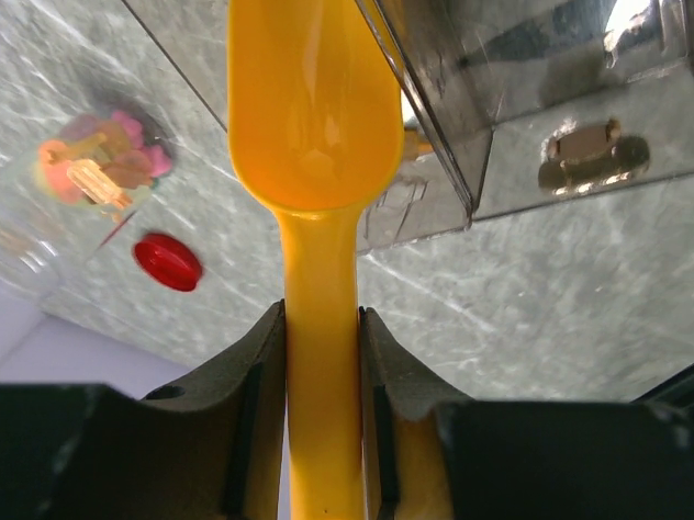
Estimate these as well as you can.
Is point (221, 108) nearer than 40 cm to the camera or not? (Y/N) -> Y
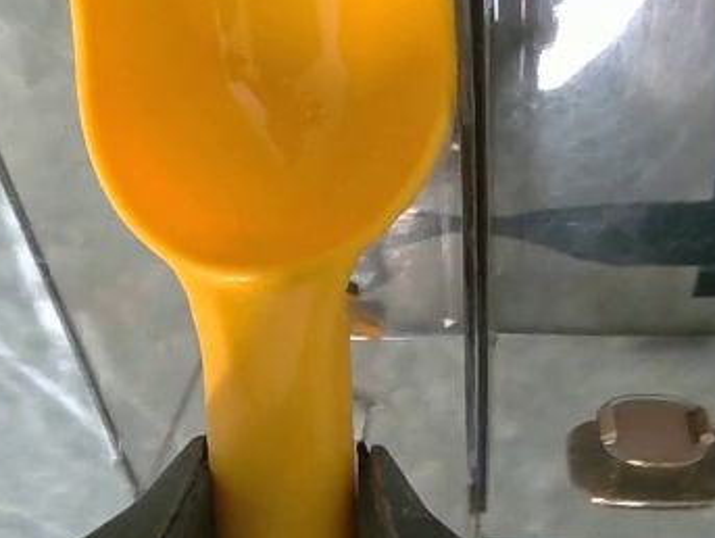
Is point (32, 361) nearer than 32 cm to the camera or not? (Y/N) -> Y
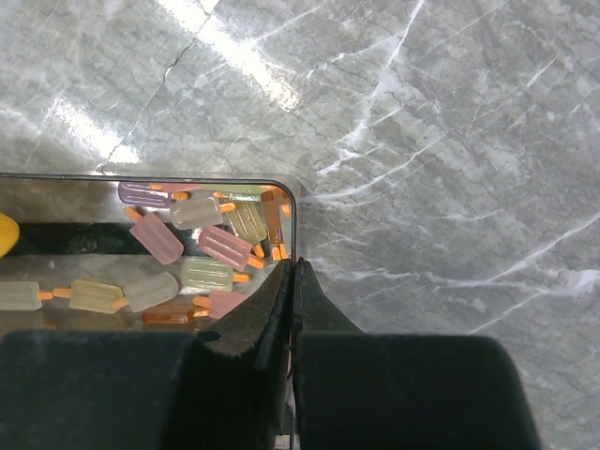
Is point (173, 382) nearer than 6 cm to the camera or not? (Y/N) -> Y
